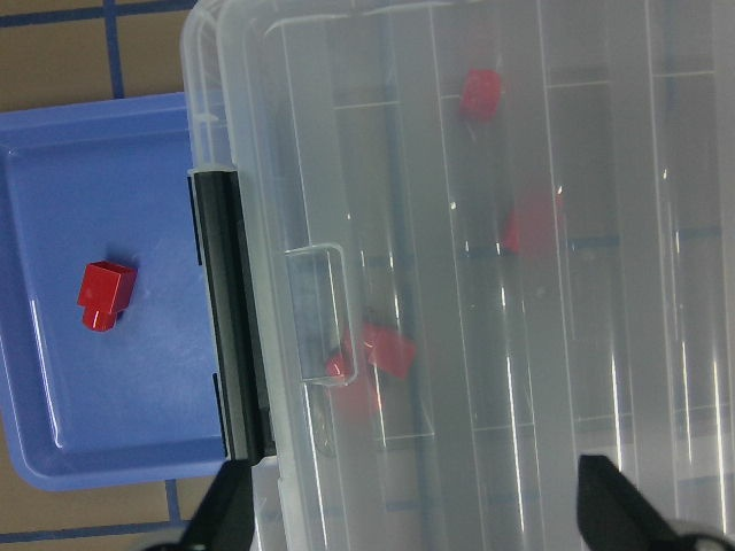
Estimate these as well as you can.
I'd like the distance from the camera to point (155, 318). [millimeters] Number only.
486
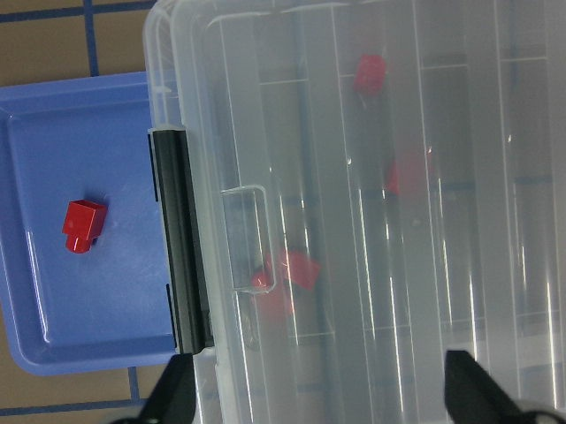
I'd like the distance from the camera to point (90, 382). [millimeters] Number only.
508
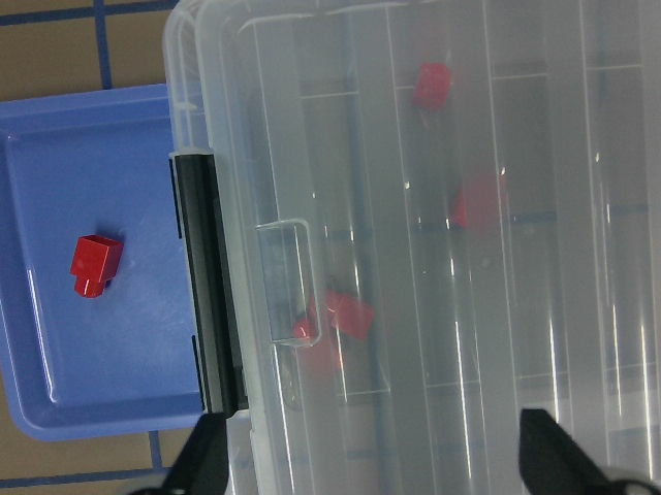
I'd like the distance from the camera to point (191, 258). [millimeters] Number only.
280
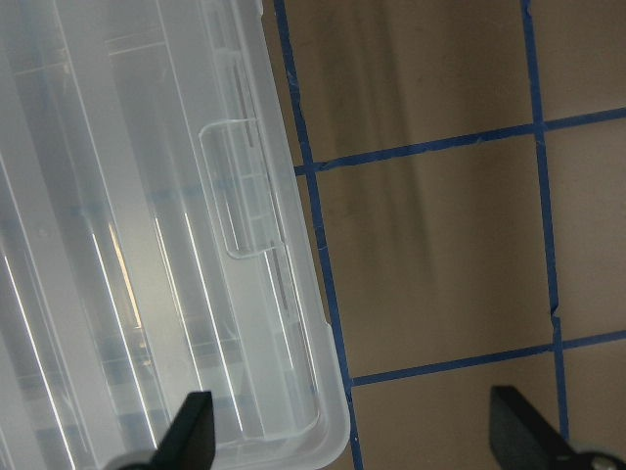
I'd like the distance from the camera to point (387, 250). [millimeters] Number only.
479
